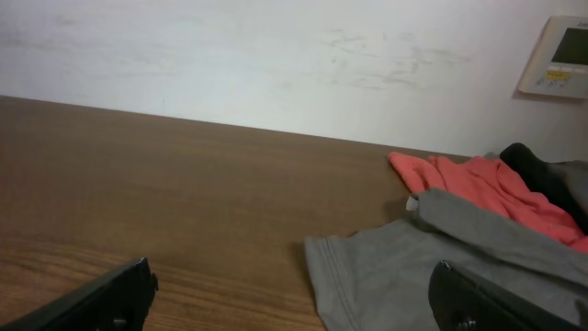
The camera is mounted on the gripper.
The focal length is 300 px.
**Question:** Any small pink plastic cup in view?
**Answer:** no

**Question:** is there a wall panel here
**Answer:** yes

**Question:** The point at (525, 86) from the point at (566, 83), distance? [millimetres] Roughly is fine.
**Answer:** 60 mm

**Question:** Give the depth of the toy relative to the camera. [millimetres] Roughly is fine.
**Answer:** not found

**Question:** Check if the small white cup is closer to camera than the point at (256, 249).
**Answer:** no small white cup in view

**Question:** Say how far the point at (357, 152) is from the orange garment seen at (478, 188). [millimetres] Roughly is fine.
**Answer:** 211 mm

